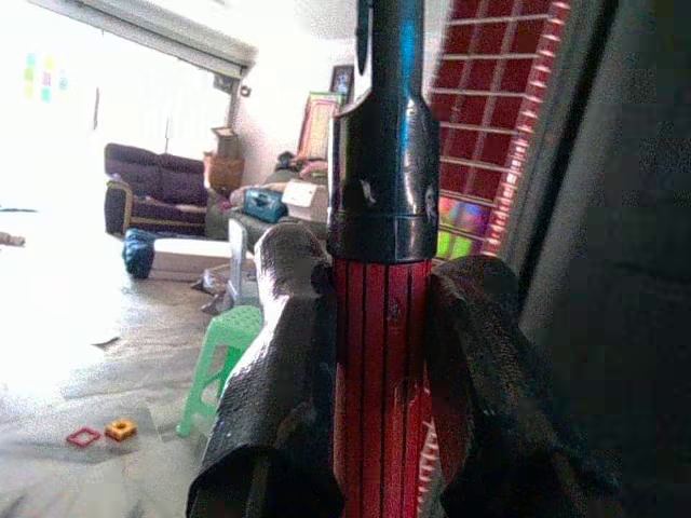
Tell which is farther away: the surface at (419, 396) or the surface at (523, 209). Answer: The surface at (523, 209).
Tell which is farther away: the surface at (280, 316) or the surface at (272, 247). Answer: The surface at (272, 247).
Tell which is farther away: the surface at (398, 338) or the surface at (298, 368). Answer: The surface at (398, 338).
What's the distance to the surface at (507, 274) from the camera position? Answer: 104 mm.
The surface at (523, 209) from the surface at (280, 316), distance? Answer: 611 mm.
